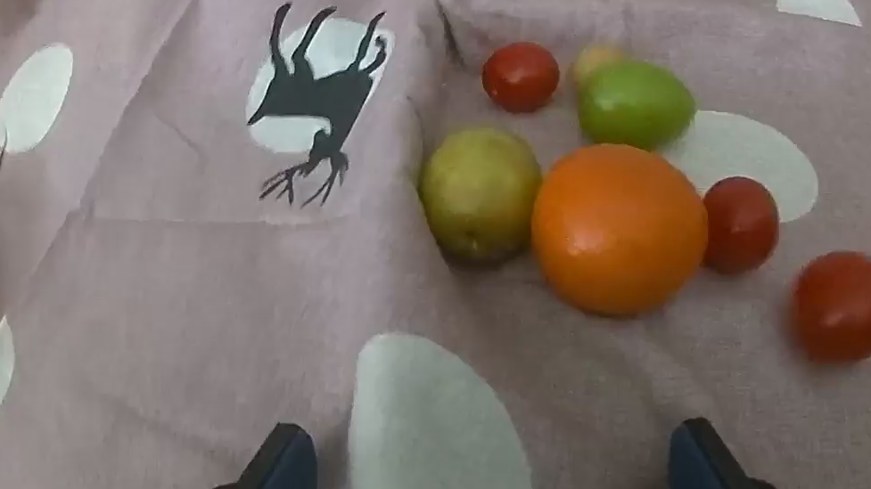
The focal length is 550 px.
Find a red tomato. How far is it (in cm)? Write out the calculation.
Location: (521, 74)
Opposite edges: (482, 77), (559, 77)
Size in the image = 559 - 482 = 77 px
Physical size ≈ 3.0 cm
Depth = focal length × physical size / size in the image = 550 × 3.0 / 77 = 21.4 cm
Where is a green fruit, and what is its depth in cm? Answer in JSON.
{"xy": [635, 101], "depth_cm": 17.4}
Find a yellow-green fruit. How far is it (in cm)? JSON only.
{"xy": [595, 57], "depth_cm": 18.5}
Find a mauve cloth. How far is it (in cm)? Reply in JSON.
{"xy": [135, 311], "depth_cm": 14.5}
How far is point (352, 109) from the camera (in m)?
0.192
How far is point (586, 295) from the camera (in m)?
0.126
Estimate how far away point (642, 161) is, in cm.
12.8
